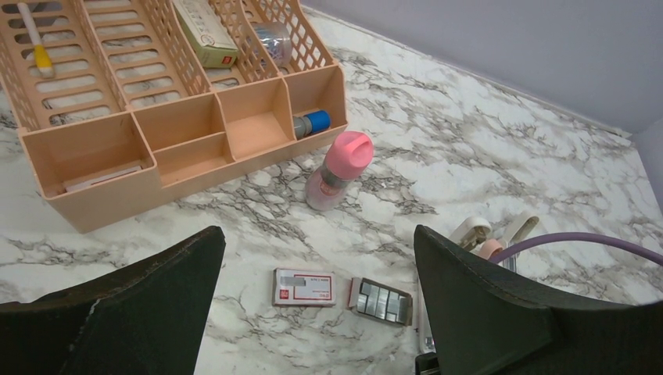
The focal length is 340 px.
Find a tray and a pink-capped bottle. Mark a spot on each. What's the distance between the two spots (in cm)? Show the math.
Tray: at (148, 120), depth ≈ 32.9 cm
Pink-capped bottle: at (349, 156), depth ≈ 32.3 cm
Offset across the image ≈ 20.0 cm
Depth offset = 32.9 - 32.3 = 0.6 cm
Straight-line distance = √(offset across the image² + depth offset²) = √(20.0² + 0.6²) = 20.0 cm
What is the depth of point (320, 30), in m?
0.572
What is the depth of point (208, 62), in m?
0.440
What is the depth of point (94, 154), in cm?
32.9
